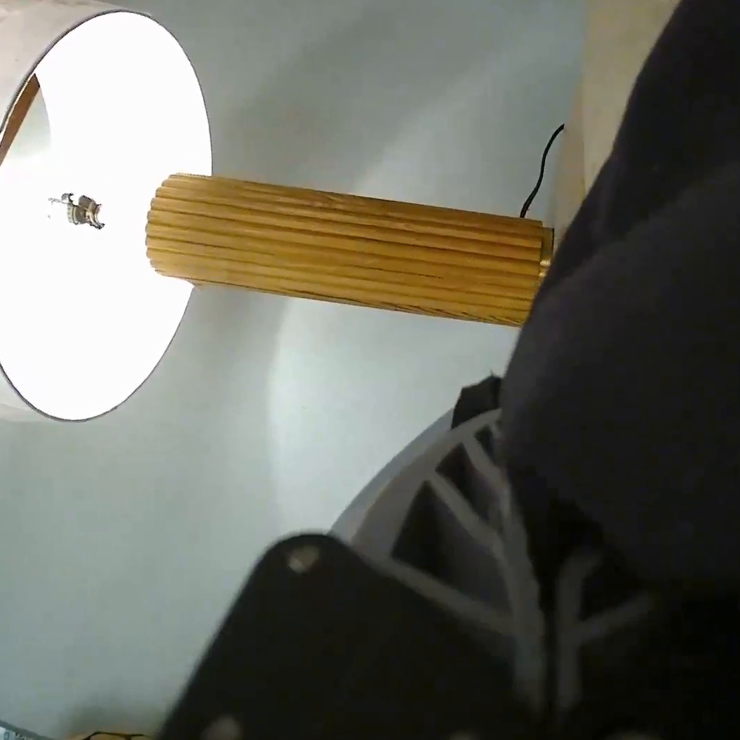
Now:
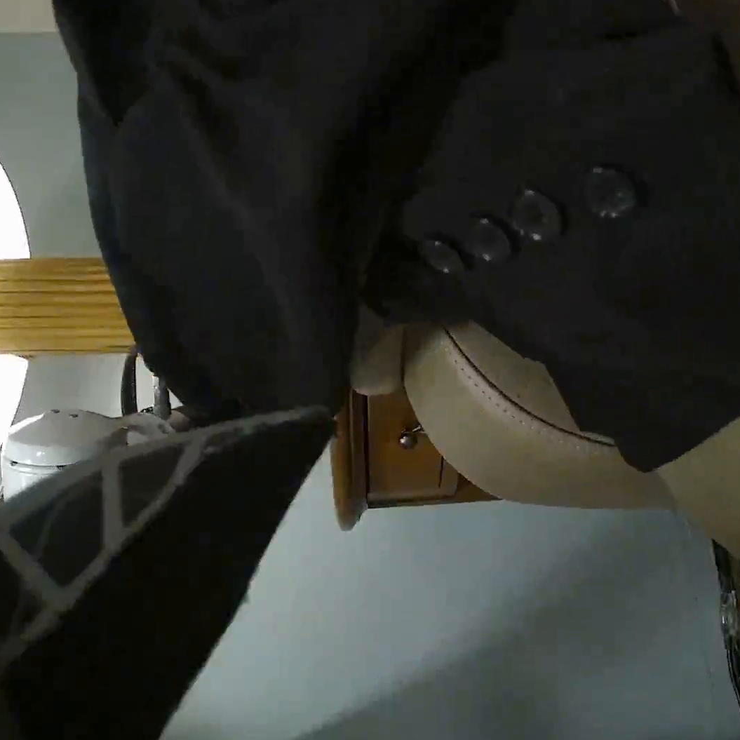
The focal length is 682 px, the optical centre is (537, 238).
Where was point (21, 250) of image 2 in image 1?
[203, 167]
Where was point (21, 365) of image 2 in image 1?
[184, 294]
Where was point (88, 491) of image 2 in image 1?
on the gripper
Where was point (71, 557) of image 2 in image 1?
on the gripper
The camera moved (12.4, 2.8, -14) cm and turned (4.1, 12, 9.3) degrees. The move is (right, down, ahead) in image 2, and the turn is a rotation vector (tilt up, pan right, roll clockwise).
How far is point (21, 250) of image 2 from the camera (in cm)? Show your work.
In image 1: (203, 167)
Lens distortion: too large to triangulate
Depth by eye ≈ 91.7 cm
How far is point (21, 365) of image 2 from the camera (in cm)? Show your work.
In image 1: (184, 294)
Lens distortion: too large to triangulate
Depth by eye ≈ 92.5 cm
